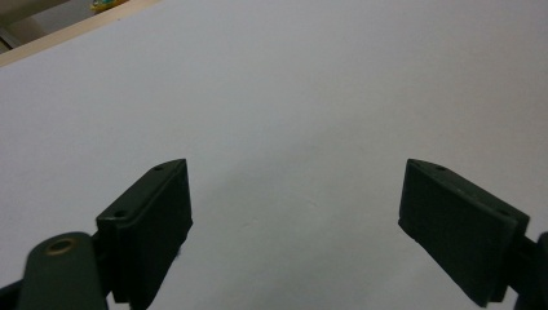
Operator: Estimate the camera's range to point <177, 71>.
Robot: About 27.8 cm.
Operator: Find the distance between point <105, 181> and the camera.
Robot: About 21.3 cm.
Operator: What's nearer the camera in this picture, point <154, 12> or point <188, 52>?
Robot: Point <188, 52>.
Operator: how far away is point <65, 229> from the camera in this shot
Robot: About 19.4 cm.
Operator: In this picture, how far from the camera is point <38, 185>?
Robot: About 22.2 cm.
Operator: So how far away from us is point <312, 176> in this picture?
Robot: About 18.8 cm.
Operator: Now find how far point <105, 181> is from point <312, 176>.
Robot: About 15.7 cm.
